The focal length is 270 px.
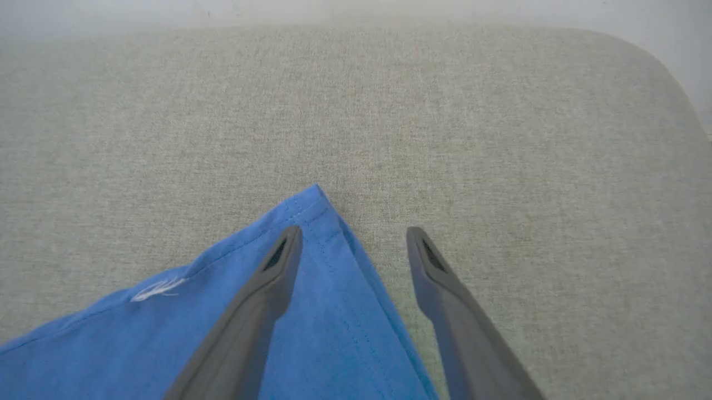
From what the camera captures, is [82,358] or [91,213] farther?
[91,213]

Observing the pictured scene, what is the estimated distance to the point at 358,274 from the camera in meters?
0.13

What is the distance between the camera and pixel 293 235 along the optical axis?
3.80 inches

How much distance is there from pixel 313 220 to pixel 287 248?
0.05 metres

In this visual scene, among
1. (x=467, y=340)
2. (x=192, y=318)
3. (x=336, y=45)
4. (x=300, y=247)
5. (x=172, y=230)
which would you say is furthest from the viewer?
(x=336, y=45)

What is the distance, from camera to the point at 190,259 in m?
0.14

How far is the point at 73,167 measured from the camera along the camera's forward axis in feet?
0.52

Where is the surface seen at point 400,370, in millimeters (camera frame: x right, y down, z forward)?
(20, 74, 117)

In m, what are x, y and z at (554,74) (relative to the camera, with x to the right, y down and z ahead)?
(0.145, -0.090, 0.193)

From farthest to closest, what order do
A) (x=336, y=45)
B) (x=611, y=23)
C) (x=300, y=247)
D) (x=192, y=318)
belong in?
(x=611, y=23)
(x=336, y=45)
(x=192, y=318)
(x=300, y=247)

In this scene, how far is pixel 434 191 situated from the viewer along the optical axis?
0.502ft

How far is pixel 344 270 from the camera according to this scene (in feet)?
0.43

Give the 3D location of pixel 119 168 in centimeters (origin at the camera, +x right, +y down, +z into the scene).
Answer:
(-13.8, -1.8, 15.7)

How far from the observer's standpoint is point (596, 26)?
11.75 inches

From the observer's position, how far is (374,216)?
14.7 cm

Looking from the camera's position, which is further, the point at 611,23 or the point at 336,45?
the point at 611,23

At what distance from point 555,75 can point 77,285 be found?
320mm

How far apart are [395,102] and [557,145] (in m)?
0.10

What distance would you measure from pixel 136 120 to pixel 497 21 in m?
0.36

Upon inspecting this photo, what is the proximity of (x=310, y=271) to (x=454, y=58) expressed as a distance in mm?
179

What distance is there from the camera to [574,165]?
0.16m

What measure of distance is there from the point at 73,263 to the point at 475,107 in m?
0.25

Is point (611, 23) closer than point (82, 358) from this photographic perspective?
No
